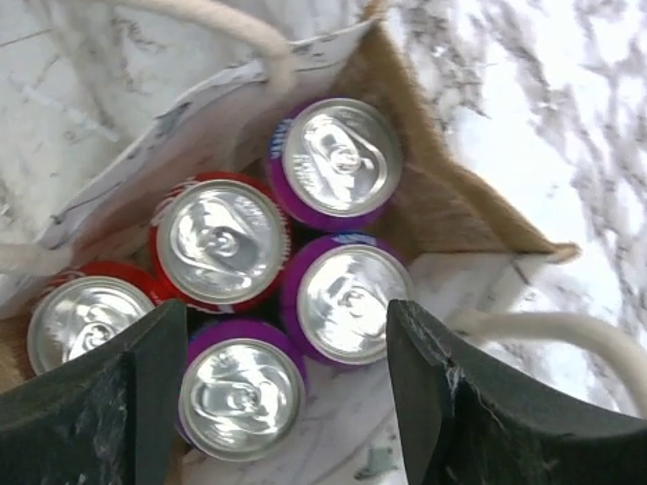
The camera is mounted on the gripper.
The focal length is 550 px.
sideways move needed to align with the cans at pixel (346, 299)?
I'd say 23 mm to the right.
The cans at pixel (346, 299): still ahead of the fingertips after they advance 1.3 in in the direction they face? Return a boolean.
true
